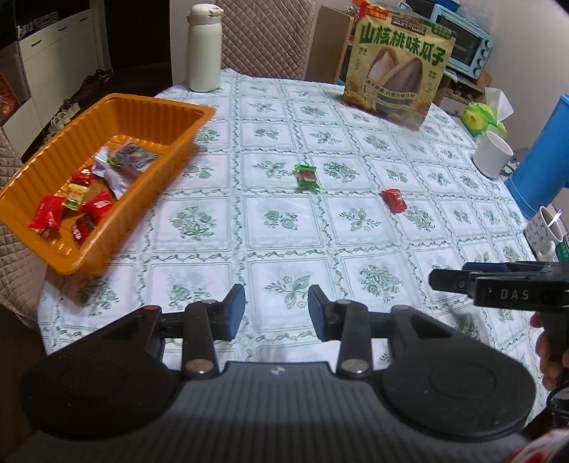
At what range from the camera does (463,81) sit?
946 millimetres

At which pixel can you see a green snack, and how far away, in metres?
(306, 176), 0.335 metres

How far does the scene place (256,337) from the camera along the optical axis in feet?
0.723

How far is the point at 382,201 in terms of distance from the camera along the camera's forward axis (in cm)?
34.7

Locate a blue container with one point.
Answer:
(543, 154)

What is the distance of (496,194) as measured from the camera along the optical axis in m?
0.422

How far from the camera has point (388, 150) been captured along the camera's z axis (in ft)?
1.420

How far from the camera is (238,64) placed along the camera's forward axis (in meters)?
0.988

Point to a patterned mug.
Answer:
(543, 228)

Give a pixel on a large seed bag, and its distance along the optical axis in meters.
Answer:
(400,69), 0.408 meters

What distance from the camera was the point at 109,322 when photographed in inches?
7.99

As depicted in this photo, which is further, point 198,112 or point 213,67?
point 213,67

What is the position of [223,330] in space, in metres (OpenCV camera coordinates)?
(-0.020, 0.039, 0.092)

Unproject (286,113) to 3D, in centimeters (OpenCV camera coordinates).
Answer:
(1.5, -20.4, 45.4)

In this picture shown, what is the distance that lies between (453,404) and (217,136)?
412 mm

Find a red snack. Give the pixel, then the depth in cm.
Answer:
[393,201], 33.4 cm

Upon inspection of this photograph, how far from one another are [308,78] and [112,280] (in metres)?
1.250

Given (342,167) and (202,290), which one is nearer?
(202,290)

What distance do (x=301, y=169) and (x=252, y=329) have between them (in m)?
0.212

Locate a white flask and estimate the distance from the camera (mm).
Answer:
(204, 47), 405 mm

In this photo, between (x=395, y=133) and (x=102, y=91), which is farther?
(x=102, y=91)

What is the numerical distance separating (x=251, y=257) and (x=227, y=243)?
0.099 feet

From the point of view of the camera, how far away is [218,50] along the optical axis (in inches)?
16.83
